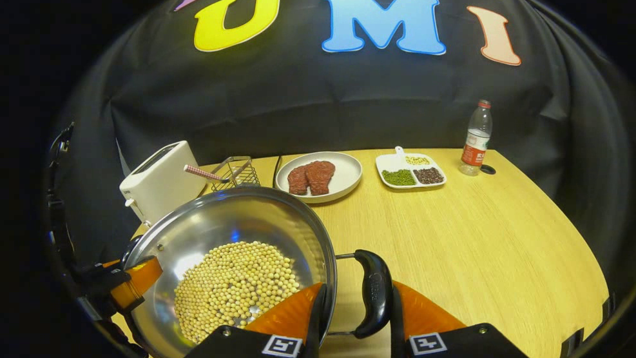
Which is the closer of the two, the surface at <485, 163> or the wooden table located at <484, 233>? The wooden table located at <484, 233>
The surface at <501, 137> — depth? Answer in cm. 49.8 centimetres
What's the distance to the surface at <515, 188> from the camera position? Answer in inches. 13.9 inches
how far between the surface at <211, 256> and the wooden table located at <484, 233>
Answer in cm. 44.7 centimetres
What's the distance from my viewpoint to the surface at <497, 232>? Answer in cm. 26.4 centimetres
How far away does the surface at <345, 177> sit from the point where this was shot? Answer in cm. 49.6 centimetres
